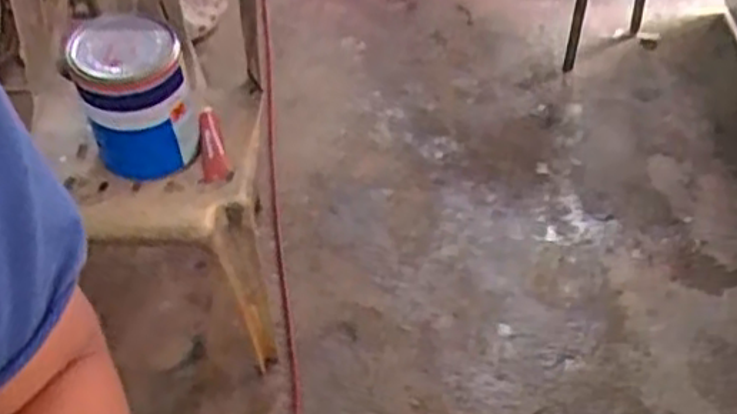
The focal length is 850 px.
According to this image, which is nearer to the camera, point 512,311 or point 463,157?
point 512,311

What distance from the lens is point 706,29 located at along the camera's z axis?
2380mm

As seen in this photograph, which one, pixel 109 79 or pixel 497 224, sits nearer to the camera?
pixel 109 79

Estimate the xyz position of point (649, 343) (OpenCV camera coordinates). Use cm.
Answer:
(52.4, 25.4, 155.4)

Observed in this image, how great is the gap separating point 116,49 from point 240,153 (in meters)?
0.247

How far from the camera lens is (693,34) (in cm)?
240.4

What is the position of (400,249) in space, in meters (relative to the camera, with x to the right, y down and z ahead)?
(0.066, 0.086, 1.718)

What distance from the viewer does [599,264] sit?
1776mm

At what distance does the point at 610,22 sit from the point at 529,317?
3.123ft

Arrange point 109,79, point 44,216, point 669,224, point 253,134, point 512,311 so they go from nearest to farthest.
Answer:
point 44,216 → point 109,79 → point 253,134 → point 512,311 → point 669,224

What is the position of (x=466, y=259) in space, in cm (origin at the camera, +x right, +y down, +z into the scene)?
(19.0, 10.1, 164.0)

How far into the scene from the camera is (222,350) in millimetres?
1632

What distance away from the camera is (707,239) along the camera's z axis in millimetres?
1755

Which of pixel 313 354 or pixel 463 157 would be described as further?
pixel 463 157

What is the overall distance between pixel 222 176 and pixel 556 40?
1.081 meters

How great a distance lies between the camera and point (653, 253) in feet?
5.802

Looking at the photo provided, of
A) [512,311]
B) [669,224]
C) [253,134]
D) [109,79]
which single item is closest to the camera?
[109,79]

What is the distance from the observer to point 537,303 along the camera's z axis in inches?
63.03

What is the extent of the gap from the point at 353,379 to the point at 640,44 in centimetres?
121.3

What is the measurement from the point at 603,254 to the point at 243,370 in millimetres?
774

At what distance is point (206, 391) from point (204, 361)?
0.224 ft

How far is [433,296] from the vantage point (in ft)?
5.358

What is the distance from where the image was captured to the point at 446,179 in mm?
1875
